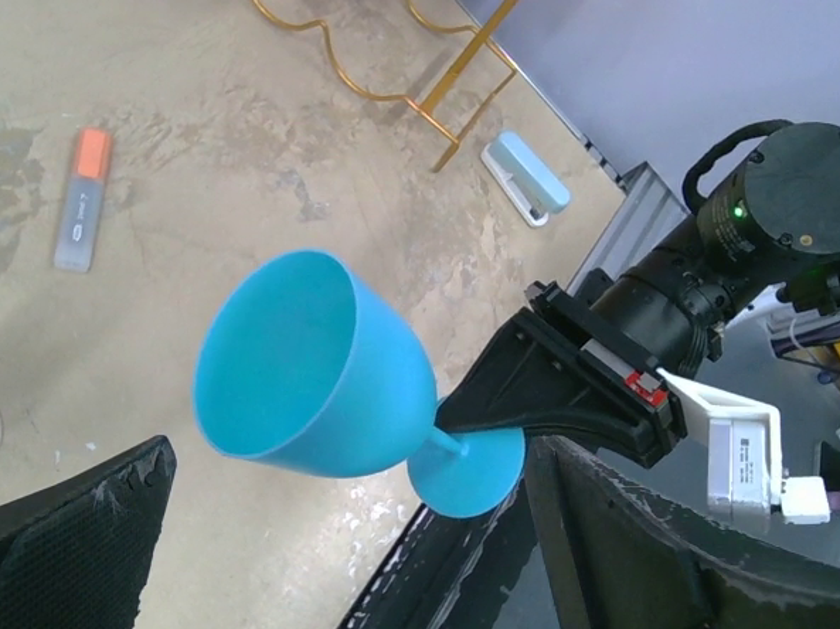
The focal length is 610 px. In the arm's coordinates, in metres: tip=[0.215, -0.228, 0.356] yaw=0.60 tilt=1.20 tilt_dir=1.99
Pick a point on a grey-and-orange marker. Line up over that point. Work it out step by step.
Grey-and-orange marker: at (91, 163)
Going straight down, the gripper lands at: (181, 517)
Error right in the image ≈ -0.100 m
Error up in the image ≈ 0.256 m
Image right, in the arm's axes = (cos(yaw), sin(yaw)) = (cos(0.60), sin(0.60)) = (0.825, 0.565)
Image up, in the arm's axes = (-sin(yaw), cos(yaw)) = (-0.565, 0.825)
Move = error right * image right + error up * image up = -0.100 * (0.825, 0.565) + 0.256 * (-0.565, 0.825) = (-0.227, 0.155) m
Goal = tip + move = (0.215, -0.228) + (-0.227, 0.155) = (-0.012, -0.073) m
Distance to move = sqrt((-0.227)^2 + 0.155^2) = 0.275 m
Lined up before moving (within 0.02 m)? 0.275 >= 0.02, so no
